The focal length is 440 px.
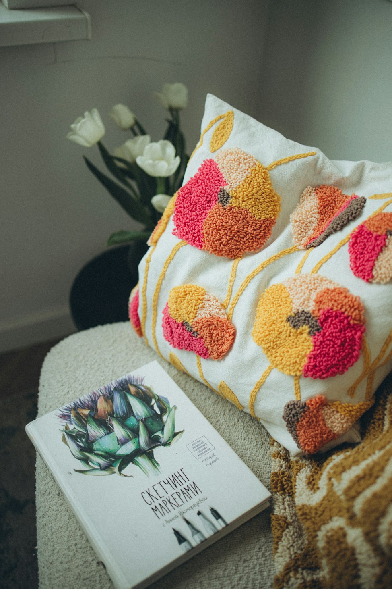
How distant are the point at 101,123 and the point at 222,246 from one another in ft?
1.48

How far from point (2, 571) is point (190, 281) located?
73 centimetres

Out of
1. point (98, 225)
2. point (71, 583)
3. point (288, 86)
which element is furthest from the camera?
point (98, 225)

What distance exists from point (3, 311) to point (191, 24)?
89 cm

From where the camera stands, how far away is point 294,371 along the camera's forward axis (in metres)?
0.58

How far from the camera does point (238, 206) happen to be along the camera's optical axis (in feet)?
2.15

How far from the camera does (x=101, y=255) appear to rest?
1.20 m

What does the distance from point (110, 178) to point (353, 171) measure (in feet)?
1.90

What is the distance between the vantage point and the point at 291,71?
1019 millimetres

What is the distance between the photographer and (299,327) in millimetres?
579

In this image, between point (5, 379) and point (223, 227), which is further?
point (5, 379)

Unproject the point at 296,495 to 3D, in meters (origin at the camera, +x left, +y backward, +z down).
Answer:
(-0.14, -0.59, 0.27)

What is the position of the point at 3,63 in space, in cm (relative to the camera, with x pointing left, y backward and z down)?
(40, -91, -48)

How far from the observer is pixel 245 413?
706mm

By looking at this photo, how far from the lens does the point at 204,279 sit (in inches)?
27.3

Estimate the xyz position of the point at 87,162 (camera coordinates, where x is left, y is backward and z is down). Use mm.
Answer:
(246, -994, -299)

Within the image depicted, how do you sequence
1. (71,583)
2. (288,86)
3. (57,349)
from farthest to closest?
1. (288,86)
2. (57,349)
3. (71,583)

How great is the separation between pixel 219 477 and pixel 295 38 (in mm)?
936

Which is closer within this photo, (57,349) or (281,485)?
(281,485)

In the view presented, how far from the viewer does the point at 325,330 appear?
22.1 inches

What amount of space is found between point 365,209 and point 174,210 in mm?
294

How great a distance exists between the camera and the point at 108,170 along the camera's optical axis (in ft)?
3.81

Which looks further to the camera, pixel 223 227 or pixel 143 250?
pixel 143 250
